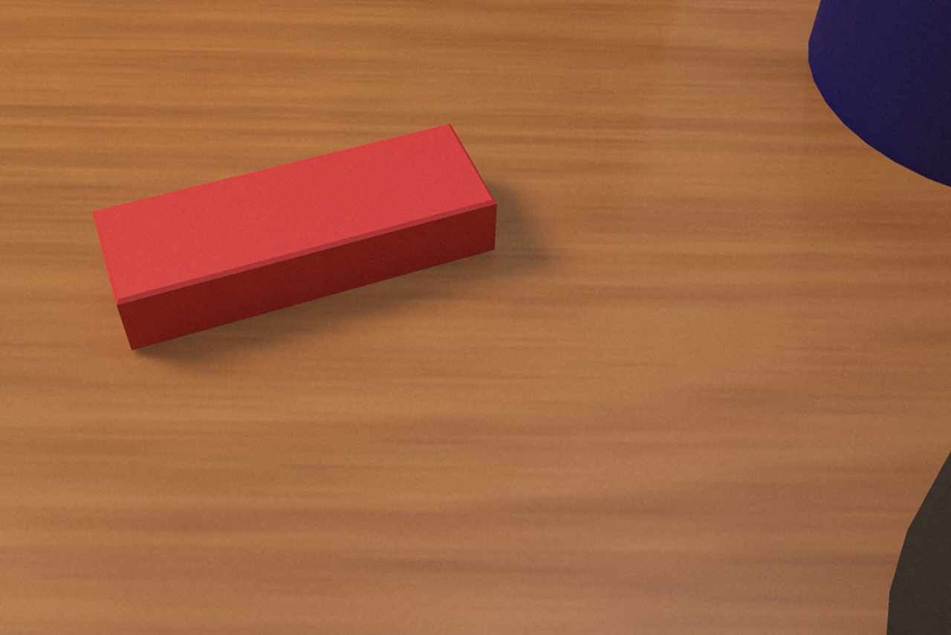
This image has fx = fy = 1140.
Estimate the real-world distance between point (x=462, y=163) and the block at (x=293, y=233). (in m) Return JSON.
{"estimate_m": 0.043}
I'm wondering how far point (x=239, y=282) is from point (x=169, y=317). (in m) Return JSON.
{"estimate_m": 0.016}
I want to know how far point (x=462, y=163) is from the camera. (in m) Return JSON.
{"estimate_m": 0.260}
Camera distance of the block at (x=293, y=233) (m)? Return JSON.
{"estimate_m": 0.244}
